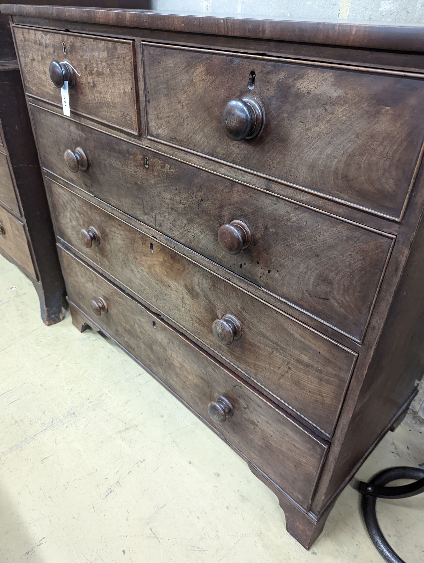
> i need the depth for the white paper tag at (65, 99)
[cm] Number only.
110.9
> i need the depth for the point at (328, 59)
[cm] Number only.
69.3
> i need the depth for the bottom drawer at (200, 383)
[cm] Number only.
118.5
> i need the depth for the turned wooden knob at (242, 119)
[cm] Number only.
75.7
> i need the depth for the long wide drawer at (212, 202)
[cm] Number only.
92.1
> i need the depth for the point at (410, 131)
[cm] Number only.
66.0
